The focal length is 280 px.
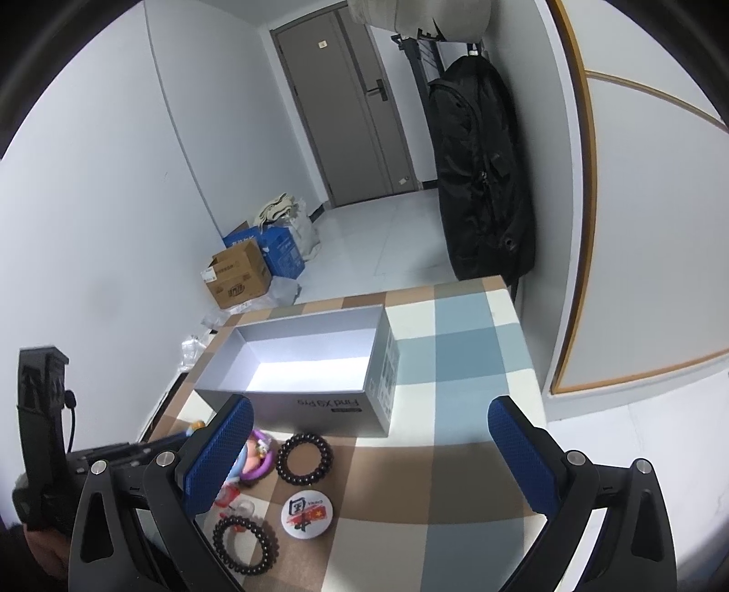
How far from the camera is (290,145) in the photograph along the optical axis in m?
2.015

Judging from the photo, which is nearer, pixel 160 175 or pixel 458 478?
pixel 458 478

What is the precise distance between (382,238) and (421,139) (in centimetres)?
115.6

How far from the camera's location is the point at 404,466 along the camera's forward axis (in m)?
0.185

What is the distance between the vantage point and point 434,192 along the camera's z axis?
2.182 metres

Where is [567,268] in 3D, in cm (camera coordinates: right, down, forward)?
(26.4, -6.4, 31.0)

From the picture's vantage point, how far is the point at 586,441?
464mm

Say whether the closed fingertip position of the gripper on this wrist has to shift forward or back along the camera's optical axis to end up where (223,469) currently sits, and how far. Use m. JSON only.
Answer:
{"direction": "back", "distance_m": 0.055}

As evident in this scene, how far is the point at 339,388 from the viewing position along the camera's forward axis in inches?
10.34

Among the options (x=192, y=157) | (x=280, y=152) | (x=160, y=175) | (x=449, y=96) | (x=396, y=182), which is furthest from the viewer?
(x=396, y=182)

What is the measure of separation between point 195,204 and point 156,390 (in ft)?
2.925

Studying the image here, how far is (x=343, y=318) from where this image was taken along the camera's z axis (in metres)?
0.264

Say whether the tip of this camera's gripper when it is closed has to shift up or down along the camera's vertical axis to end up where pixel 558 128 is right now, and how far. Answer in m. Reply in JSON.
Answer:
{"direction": "up", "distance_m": 0.255}

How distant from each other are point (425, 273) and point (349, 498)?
1114mm

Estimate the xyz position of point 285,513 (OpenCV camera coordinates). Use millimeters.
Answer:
(-66, 149, 165)

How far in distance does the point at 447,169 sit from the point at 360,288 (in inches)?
34.48

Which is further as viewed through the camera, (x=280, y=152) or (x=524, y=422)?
(x=280, y=152)

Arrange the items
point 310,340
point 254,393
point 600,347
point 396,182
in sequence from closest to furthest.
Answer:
1. point 254,393
2. point 310,340
3. point 600,347
4. point 396,182

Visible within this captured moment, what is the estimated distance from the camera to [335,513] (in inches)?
6.52

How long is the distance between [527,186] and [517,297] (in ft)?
1.022

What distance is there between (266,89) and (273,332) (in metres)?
2.401

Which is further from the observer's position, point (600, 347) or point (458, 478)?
point (600, 347)

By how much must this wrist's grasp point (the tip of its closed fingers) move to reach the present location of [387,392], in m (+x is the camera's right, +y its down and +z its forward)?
(0.011, 0.025, 0.092)

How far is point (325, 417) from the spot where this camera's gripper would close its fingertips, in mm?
92

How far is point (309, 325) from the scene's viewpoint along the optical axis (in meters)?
0.277

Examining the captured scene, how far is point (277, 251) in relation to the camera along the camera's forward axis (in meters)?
1.342

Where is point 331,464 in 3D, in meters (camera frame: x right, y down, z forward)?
(-0.032, 0.118, 0.199)
